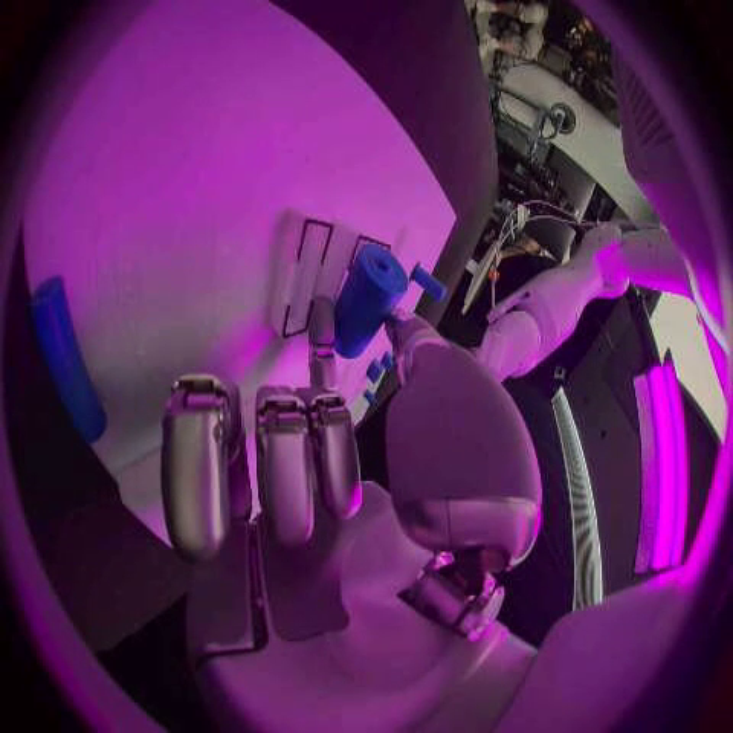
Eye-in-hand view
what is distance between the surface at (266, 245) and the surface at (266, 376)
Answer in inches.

3.0 in

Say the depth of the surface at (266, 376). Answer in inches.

5.3 in

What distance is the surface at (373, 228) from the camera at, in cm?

14.1 cm

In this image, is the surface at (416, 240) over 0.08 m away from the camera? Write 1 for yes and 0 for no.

1

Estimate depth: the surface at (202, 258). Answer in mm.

65 mm

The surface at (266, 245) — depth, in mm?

87 mm

